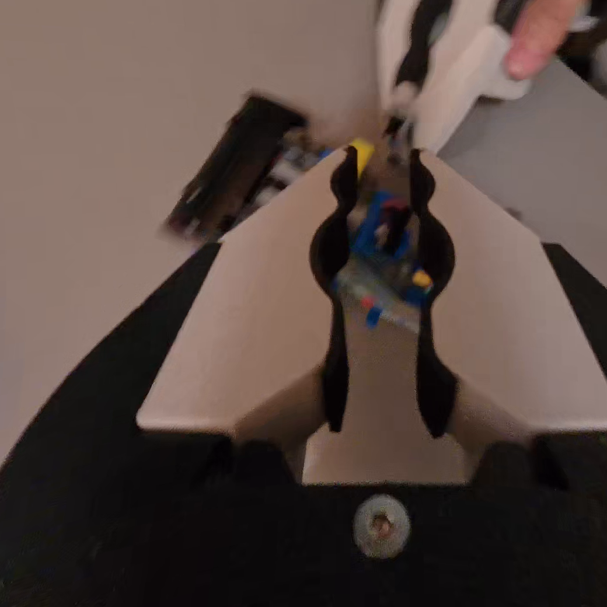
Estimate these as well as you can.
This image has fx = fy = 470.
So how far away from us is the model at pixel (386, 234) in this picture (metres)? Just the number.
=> 0.164
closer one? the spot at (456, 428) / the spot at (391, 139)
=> spot at (456, 428)
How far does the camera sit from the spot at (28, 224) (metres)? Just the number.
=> 0.253
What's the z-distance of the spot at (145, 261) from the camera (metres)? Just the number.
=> 0.244
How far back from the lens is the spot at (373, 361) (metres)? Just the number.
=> 0.226
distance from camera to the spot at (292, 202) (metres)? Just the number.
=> 0.108
